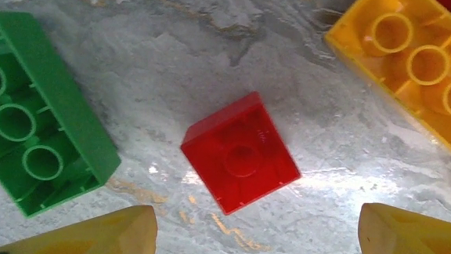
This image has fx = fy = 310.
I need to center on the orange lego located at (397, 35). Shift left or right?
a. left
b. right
b.
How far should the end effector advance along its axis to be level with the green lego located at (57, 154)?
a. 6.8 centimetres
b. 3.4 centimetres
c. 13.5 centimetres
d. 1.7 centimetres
d.
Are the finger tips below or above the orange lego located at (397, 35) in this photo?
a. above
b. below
b.
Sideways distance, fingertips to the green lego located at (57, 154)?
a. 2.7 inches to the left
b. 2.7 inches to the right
a.
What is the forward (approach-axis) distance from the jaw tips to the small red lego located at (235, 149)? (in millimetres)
21 millimetres.
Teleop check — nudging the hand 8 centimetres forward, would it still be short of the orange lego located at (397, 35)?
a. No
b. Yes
a.
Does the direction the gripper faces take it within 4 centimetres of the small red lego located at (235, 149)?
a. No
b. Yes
b.
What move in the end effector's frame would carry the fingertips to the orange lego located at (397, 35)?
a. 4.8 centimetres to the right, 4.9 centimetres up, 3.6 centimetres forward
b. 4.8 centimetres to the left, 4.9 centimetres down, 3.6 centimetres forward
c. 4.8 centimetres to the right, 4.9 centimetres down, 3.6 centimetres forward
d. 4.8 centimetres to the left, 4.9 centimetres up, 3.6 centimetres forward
a.
